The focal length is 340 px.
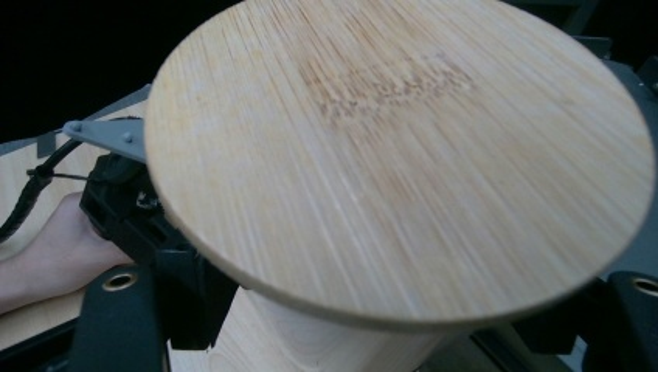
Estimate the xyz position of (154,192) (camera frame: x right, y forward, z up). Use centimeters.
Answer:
(-12.9, 25.0, -0.5)

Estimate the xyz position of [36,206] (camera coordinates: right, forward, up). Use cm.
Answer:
(-31.6, 36.2, -2.3)

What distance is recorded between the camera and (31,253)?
26.6cm

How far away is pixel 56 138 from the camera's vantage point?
43.2 cm

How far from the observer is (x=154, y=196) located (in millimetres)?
252

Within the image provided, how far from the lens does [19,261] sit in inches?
10.49

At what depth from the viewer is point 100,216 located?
24.9cm

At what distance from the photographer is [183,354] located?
265 millimetres

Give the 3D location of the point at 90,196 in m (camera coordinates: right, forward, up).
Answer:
(-0.172, 0.243, -0.008)

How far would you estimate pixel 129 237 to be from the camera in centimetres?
23.8

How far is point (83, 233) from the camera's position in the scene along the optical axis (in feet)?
0.883

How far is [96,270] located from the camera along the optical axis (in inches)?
10.59
